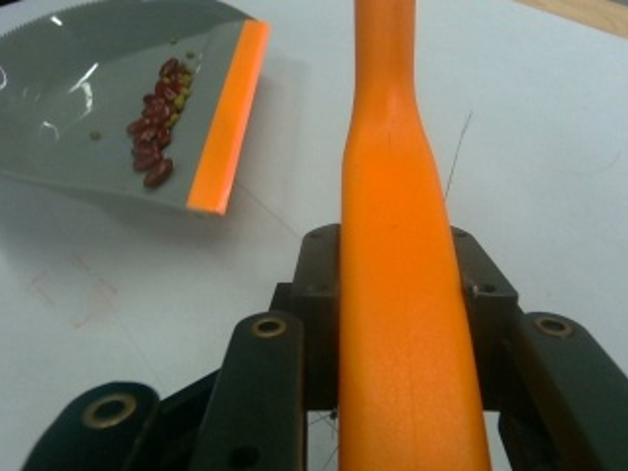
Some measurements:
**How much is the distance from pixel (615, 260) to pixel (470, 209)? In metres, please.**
Roughly 0.07 metres.

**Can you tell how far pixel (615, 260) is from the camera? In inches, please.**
Roughly 8 inches from the viewpoint.

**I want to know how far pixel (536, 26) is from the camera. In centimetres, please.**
It's roughly 33 centimetres from the lens.

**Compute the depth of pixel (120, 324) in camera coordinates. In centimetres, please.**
About 21 centimetres.

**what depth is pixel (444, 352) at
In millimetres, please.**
Somewhere near 69 millimetres.

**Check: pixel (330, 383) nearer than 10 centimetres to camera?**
Yes.

